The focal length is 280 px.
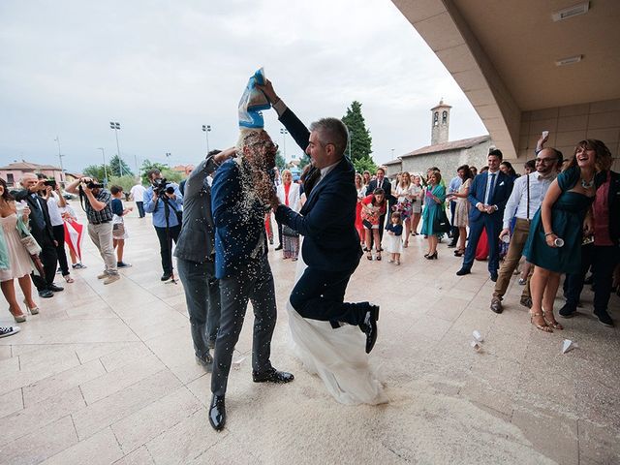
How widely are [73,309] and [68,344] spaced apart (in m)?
1.15

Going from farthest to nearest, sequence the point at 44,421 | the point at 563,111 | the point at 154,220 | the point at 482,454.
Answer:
the point at 563,111 → the point at 154,220 → the point at 44,421 → the point at 482,454

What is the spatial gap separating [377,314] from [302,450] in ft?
3.13

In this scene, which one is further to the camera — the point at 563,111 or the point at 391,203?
the point at 563,111

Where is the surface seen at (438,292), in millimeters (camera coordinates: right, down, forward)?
(1869, 867, 4051)

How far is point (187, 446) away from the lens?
1.70m

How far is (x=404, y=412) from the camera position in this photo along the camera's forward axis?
6.29 ft

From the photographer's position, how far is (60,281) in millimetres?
5094

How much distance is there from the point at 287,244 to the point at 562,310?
4.43 meters

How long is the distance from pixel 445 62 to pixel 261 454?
5964mm

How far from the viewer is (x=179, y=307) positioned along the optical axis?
373cm

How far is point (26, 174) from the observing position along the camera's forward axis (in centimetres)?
405

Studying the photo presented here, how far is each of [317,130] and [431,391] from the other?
2.08 m

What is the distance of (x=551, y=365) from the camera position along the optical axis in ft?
7.79

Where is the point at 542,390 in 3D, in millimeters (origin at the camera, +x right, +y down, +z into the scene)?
(1752, 1191, 2092)

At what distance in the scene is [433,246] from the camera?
5.83 metres

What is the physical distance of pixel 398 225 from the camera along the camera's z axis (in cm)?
524

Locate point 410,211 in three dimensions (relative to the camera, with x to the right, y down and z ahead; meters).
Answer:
(2.57, -0.53, 7.13)

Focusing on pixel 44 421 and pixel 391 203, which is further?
pixel 391 203

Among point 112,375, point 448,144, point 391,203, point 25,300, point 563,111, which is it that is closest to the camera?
point 112,375

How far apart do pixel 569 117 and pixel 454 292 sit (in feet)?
24.5

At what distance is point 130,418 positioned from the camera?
1931mm

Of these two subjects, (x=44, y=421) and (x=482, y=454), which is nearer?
(x=482, y=454)
